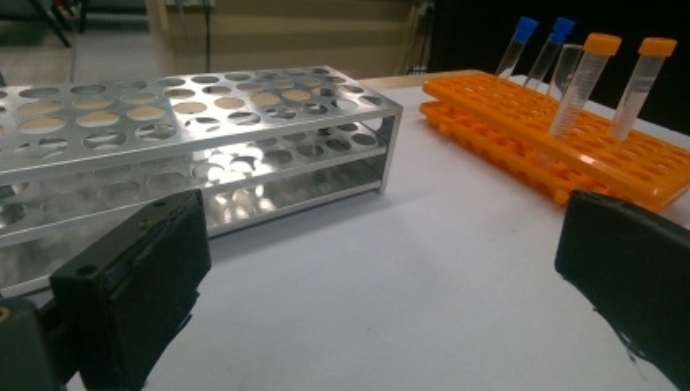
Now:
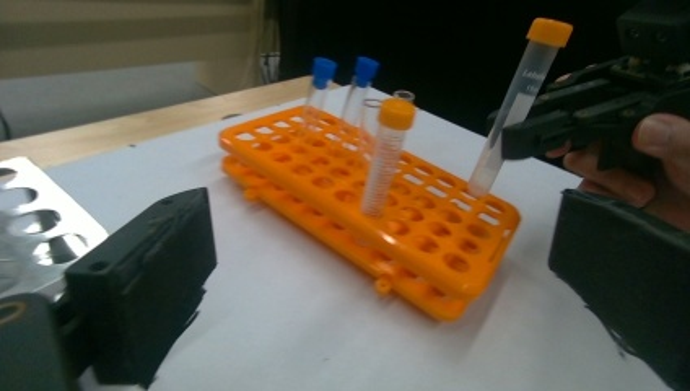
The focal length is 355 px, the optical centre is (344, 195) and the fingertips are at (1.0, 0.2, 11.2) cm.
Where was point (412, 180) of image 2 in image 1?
[590, 128]
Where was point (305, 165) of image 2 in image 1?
[497, 106]
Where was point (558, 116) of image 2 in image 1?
out of view
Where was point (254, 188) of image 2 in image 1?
[448, 123]
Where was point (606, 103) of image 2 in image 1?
out of view
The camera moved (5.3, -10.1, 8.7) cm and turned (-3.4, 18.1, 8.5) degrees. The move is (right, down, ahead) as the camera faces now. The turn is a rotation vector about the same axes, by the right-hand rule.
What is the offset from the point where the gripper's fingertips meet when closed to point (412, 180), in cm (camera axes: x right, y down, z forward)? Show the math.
Match in image 1: (590, 128)
Lens distortion: small
Corrected for the turn = (590, 128) rotated by (3.4, -18.1, -8.5) degrees = (441, 93)
Shift in y = 93 − 180 = -87 px
Pixels from centre = 93 − 195 = -102 px
Depth = (focal length × move down − pixels from centre × move ahead) / shift = (355 × (-10.1) − (-102) × 8.7) / (-87) = (-3585.5 − (-887.4)) / (-87) = -2698.1 / (-87) = 31.0 cm
Right of the camera = (x − centre x) × depth / focal length = (412 − 344) × 31.0 / 355 = 5.9 cm
Down from the camera = (y − centre y) × depth / focal length = (180 − 195) × 31.0 / 355 = -1.3 cm
From the fingertips = (right, down, depth) − fingertips = (5.9, -1.3, 31.0) − (1.0, 0.2, 11.2) = (4.9, -1.5, 19.8) cm
Between the fingers? no
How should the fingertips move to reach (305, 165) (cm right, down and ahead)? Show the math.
Match in image 1: (497, 106)
Lens distortion: small
Corrected for the turn = (497, 106) rotated by (3.4, -18.1, -8.5) degrees = (363, 78)
Shift in y = 78 − 165 = -87 px
Pixels from centre = 78 − 195 = -117 px
Depth = (focal length × move down − pixels from centre × move ahead) / shift = (355 × (-10.1) − (-117) × 8.7) / (-87) = (-3585.5 − (-1017.9)) / (-87) = -2567.6 / (-87) = 29.5 cm
Right of the camera = (x − centre x) × depth / focal length = (305 − 344) × 29.5 / 355 = -3.2 cm
Down from the camera = (y − centre y) × depth / focal length = (165 − 195) × 29.5 / 355 = -2.5 cm
From the fingertips = (right, down, depth) − fingertips = (-3.2, -2.5, 29.5) − (1.0, 0.2, 11.2) = (-4.2, -2.7, 18.3) cm
Between the fingers? no
